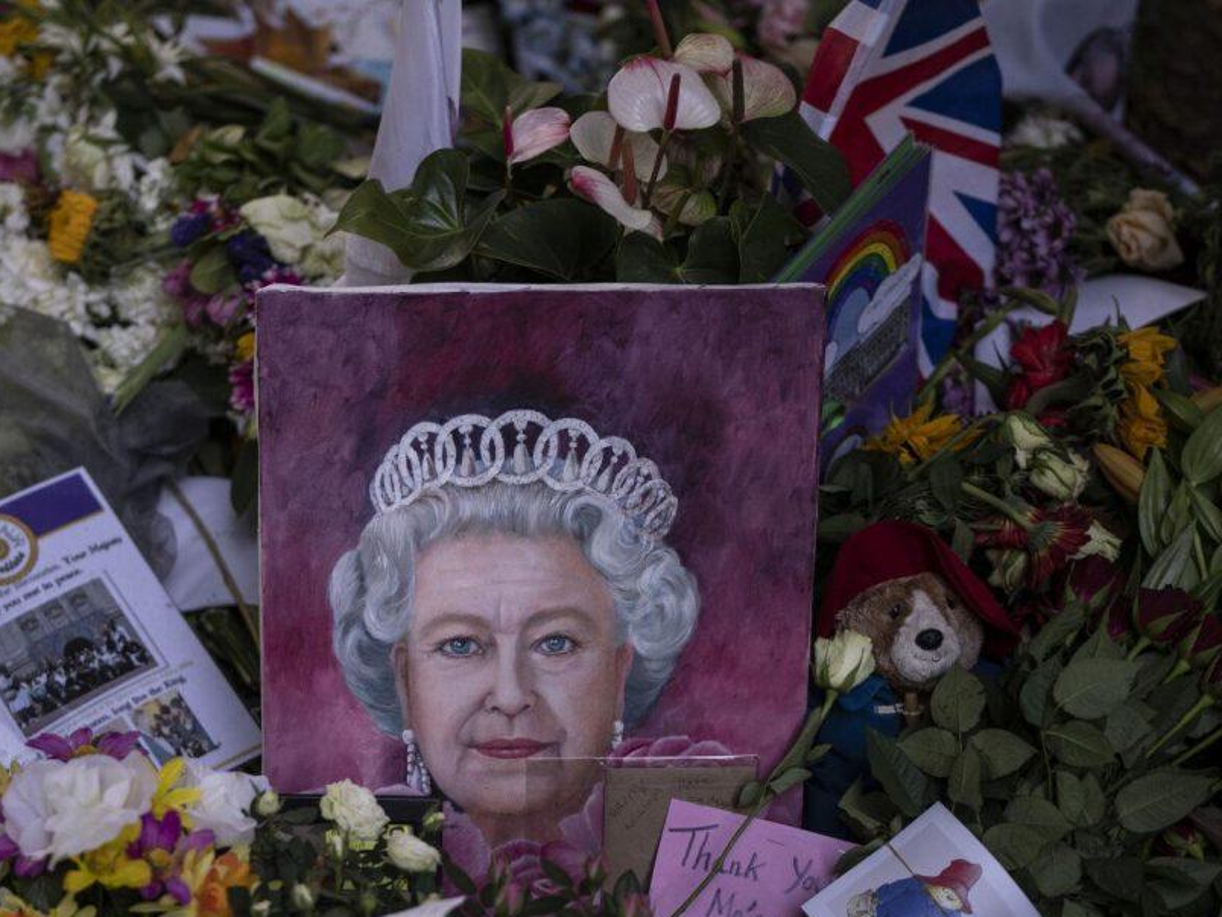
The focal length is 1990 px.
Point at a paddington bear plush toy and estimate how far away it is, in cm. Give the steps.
Position in the image: (906, 644)
Endpoints: (818, 831), (938, 539)
Span in the image = √((938 − 818)² + (831 − 539)²) = 316 px
Actual span ≈ 21.6 cm
Distance from the camera = focal length × actual span / span in the image = 1990 × 21.6 / 316 = 136.0 cm
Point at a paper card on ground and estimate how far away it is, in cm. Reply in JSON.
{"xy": [53, 630], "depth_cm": 150.5}
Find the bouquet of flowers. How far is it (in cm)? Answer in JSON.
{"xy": [85, 896], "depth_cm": 118.7}
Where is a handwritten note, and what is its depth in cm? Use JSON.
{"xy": [739, 887], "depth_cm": 131.8}
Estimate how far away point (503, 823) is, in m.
1.377
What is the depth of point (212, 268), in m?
1.613
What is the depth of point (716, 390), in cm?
133.6
